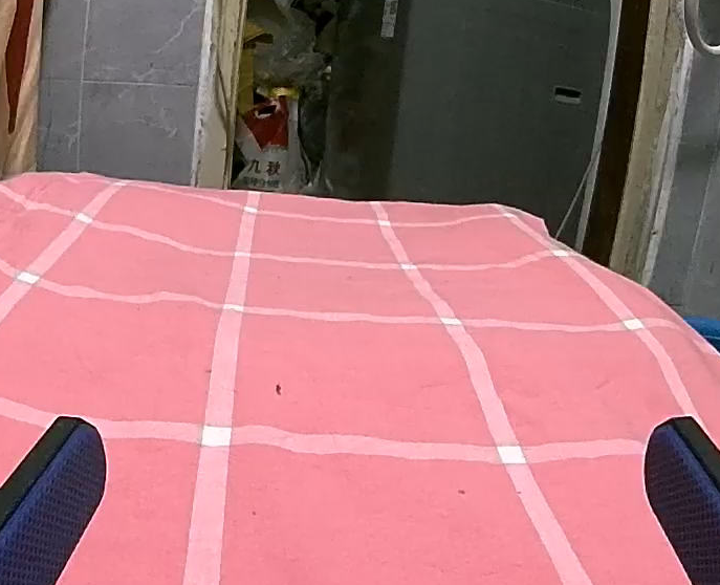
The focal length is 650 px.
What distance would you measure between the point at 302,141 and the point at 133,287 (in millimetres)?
1532

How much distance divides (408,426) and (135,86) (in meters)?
0.686

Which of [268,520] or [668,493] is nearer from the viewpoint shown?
[668,493]

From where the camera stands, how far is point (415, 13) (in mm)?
1141

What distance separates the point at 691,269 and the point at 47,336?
108.9cm

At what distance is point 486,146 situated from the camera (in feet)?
4.239

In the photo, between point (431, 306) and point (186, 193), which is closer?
point (431, 306)

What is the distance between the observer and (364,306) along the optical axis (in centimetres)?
32.9

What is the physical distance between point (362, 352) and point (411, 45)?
1.023 m

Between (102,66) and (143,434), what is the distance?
681 millimetres

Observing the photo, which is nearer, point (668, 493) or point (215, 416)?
point (668, 493)

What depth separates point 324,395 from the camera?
9.50 inches

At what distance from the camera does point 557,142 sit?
1.343 m

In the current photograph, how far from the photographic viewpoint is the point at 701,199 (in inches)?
39.84

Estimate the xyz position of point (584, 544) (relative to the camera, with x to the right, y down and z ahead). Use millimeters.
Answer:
(71, 82, 186)

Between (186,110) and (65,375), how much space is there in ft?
2.097

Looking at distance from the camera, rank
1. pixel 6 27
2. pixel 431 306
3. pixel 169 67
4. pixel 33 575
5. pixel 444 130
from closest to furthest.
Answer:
1. pixel 33 575
2. pixel 431 306
3. pixel 6 27
4. pixel 169 67
5. pixel 444 130

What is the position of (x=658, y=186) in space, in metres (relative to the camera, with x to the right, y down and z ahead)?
(0.506, -0.173, 0.997)

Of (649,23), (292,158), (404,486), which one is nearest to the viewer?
(404,486)

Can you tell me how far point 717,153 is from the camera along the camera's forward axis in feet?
3.206

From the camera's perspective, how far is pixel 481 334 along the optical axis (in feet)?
0.997

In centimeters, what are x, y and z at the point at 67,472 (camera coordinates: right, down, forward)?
(-5.0, 3.1, 9.9)

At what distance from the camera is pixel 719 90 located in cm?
94.4
